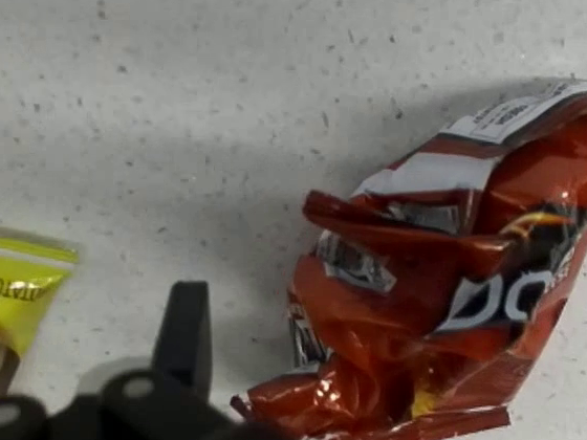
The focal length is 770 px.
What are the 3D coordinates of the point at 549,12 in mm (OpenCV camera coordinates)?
(76, -62, 233)

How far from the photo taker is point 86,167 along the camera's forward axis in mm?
249

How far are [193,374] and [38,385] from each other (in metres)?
0.19

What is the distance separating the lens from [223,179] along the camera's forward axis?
254 mm

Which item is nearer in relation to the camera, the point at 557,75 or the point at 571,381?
the point at 557,75

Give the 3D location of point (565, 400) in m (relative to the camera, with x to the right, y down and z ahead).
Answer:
(0.109, 0.072, 0.311)

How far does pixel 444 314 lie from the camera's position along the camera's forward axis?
210mm

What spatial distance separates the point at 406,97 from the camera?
0.24 m

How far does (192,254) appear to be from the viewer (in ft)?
0.88

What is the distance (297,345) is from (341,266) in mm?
35

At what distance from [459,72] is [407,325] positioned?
0.269ft

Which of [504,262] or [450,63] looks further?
[450,63]

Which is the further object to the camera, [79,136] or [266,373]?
[266,373]

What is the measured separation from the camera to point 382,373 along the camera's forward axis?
0.721 feet

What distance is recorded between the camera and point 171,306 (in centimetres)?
14.4

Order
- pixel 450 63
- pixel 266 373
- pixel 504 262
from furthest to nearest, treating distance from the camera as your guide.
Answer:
pixel 266 373, pixel 450 63, pixel 504 262

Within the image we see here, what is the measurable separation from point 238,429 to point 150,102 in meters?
0.16

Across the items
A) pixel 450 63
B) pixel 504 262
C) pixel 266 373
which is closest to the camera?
pixel 504 262

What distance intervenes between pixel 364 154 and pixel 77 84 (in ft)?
0.31

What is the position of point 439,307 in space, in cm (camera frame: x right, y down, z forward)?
(4.0, 2.4, 21.0)

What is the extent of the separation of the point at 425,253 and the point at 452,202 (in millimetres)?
15

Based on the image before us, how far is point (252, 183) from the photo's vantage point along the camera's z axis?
0.837 ft

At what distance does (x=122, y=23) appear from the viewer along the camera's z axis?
226 mm
